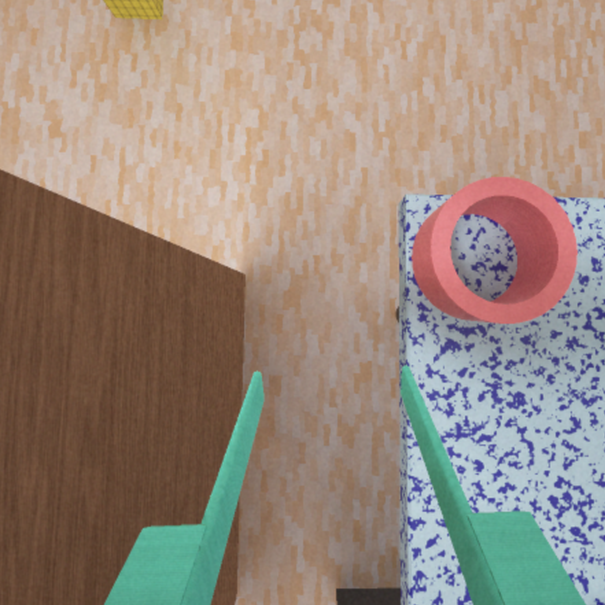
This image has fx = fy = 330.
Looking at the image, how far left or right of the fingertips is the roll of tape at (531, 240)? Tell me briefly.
15.7 cm to the right or so.
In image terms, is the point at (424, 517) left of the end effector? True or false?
false
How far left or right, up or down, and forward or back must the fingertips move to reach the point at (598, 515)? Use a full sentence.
I'd say 21.6 cm to the right, 18.4 cm down and 8.2 cm forward.
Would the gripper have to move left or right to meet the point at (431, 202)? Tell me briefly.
Easy: right.
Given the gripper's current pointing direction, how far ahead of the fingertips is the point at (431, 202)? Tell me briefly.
17.8 cm.
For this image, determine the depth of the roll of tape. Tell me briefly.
Maybe 25.6 cm.
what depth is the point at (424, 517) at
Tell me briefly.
Depth: 26.1 cm.
